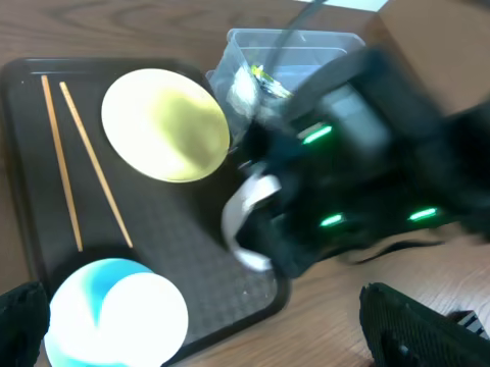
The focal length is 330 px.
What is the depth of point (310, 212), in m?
0.26
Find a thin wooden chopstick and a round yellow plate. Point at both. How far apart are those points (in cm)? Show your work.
Thin wooden chopstick: pixel (62, 85), depth ≈ 44.1 cm
Round yellow plate: pixel (164, 123), depth ≈ 47.9 cm
Offset across the image ≈ 14.0 cm
Depth offset = 47.9 - 44.1 = 3.8 cm
Total distance = sqrt(offset across the image^2 + depth offset^2) = sqrt(14.0^2 + 3.8^2) = 14.5 cm
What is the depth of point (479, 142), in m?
0.17
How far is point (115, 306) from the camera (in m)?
0.28
